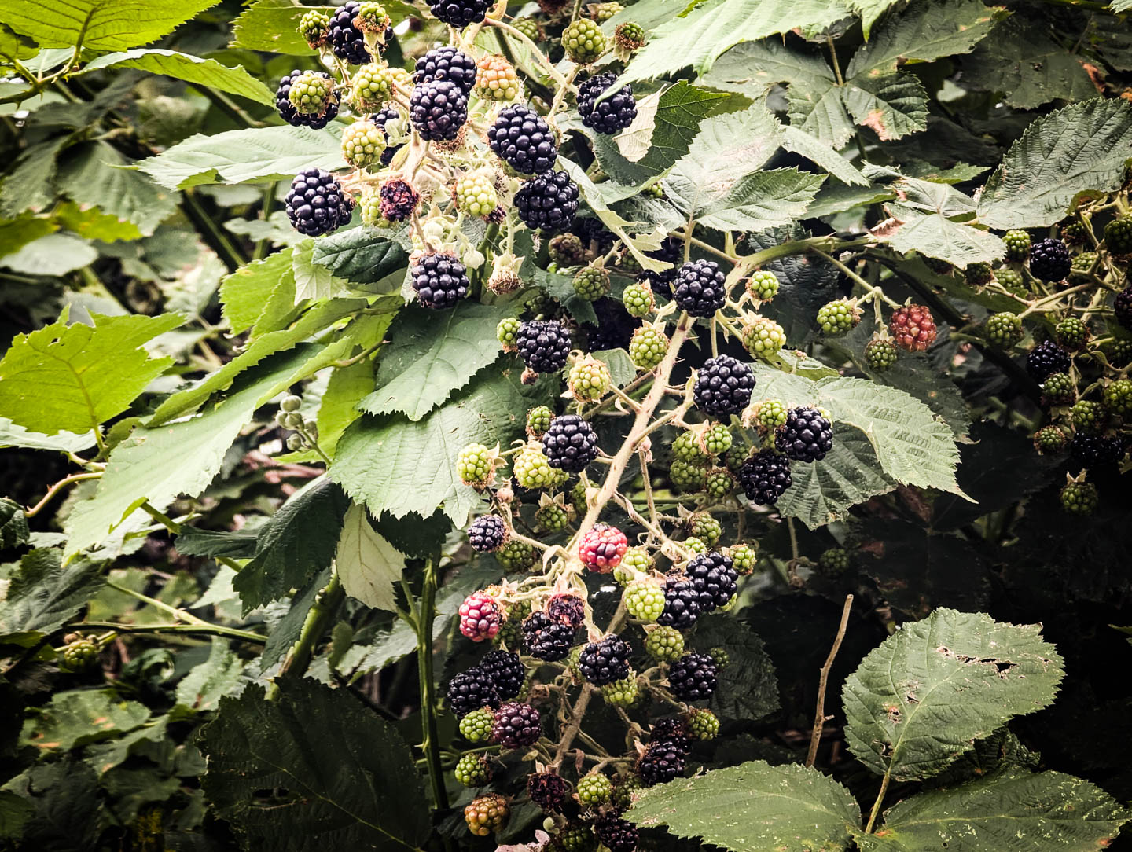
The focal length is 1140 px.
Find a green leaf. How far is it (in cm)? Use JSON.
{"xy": [311, 772], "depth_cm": 39.4}
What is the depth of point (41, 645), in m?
0.472
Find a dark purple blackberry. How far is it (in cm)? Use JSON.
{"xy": [523, 141], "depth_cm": 32.0}
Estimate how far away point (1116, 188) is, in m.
0.371
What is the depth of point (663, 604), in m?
0.307
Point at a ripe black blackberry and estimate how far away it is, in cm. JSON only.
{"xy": [317, 203], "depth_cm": 33.3}
